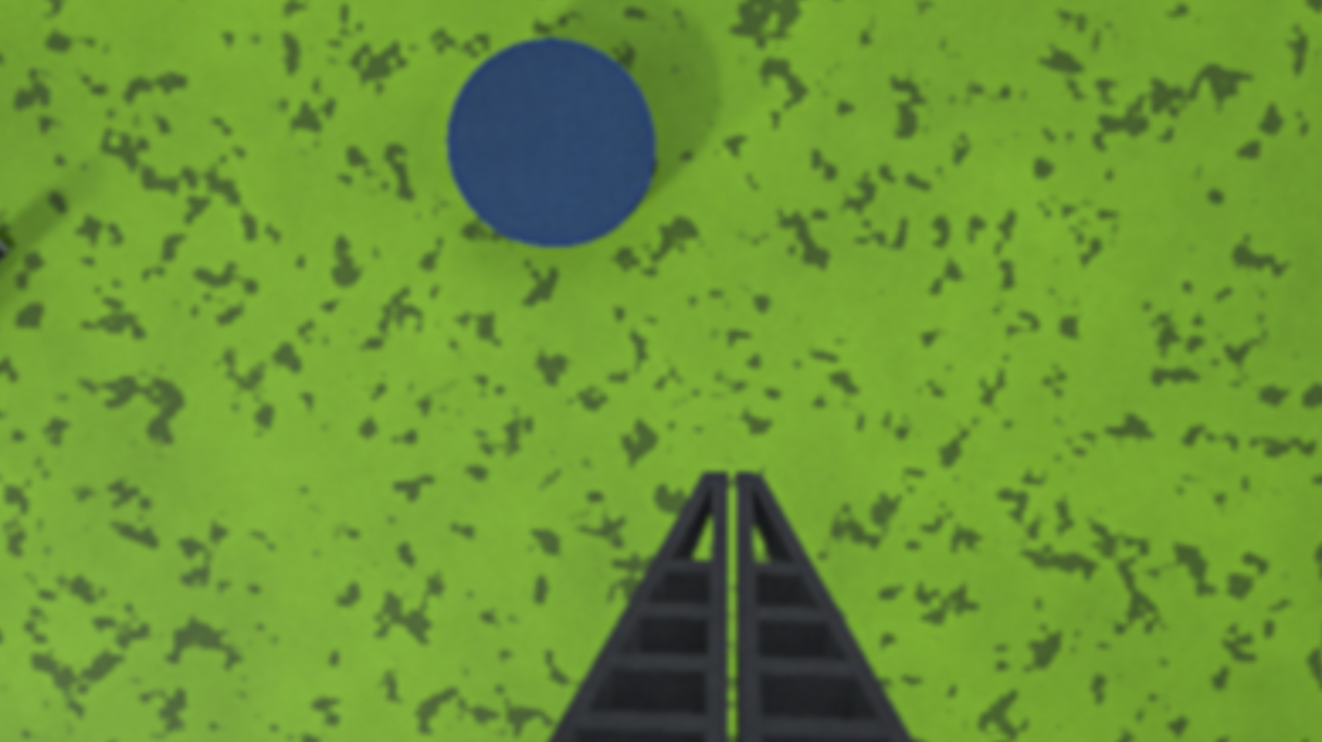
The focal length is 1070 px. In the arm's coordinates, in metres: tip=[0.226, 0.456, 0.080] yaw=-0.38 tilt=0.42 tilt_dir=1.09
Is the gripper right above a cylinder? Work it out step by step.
Cylinder: pixel (550, 143)
Going straight down, the gripper lands at: (703, 364)
Gap right in the image ~ -0.043 m
Gap up in the image ~ 0.061 m
Image right, in the arm's axes = (cos(yaw), sin(yaw)) = (cos(-0.38), sin(-0.38)) = (0.929, -0.371)
Image up, in the arm's axes = (-sin(yaw), cos(yaw)) = (0.371, 0.929)
Move = gap right * image right + gap up * image up = -0.043 * (0.929, -0.371) + 0.061 * (0.371, 0.929) = (-0.017, 0.073) m
Target = tip + move = (0.226, 0.456) + (-0.017, 0.073) = (0.209, 0.529) m
Length of the move = sqrt((-0.017)**2 + 0.073**2) = 0.075 m
Lined up (within 0.02 m)? 0.075 >= 0.02, so no
